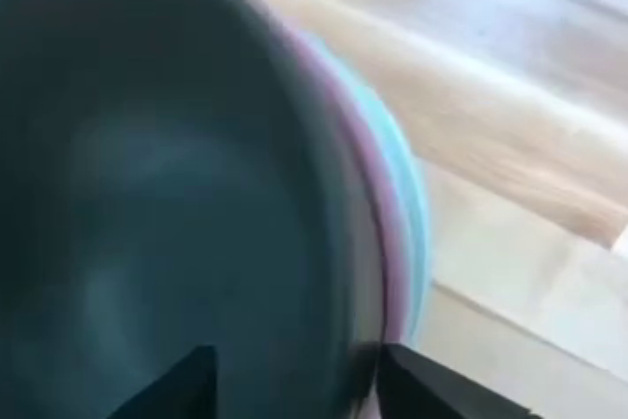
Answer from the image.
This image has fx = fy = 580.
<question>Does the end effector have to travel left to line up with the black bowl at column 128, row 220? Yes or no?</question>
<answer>yes</answer>
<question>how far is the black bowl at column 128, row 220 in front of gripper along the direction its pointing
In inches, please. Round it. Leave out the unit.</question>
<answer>3</answer>
